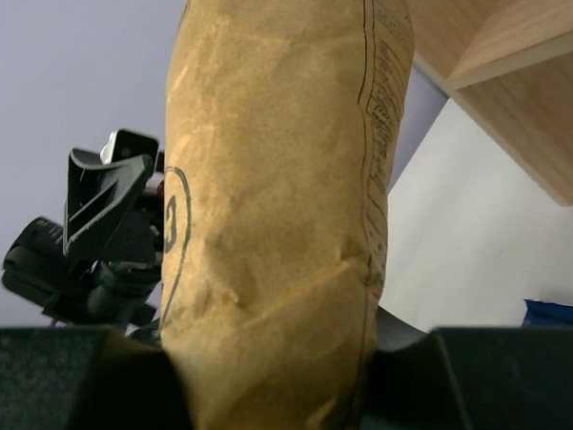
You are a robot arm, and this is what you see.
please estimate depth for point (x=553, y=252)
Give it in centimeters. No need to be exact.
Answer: Around 40 centimeters.
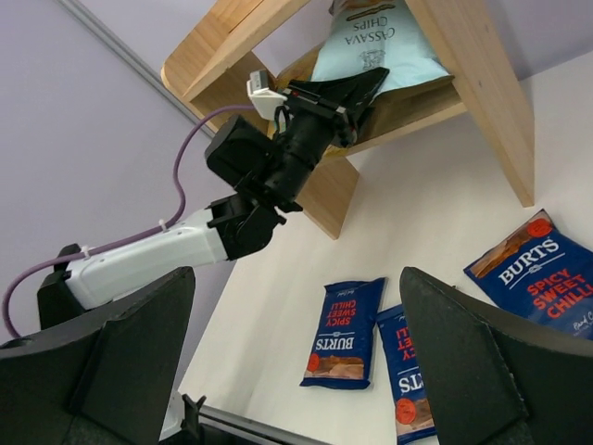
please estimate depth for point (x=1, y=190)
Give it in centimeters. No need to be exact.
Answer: Around 75 centimeters.
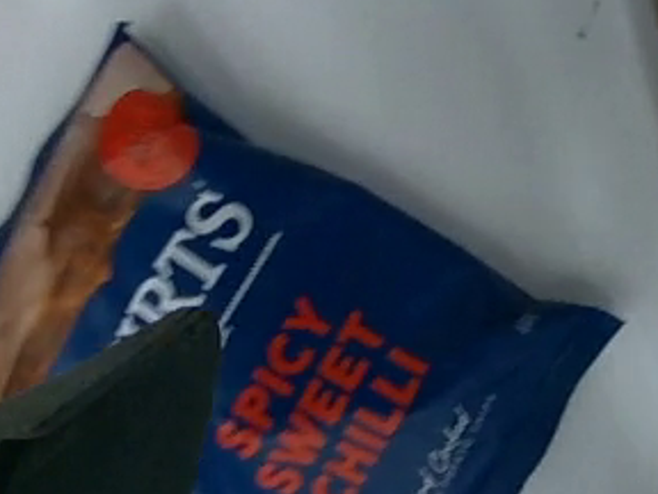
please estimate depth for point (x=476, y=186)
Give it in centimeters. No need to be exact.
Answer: Around 29 centimeters.
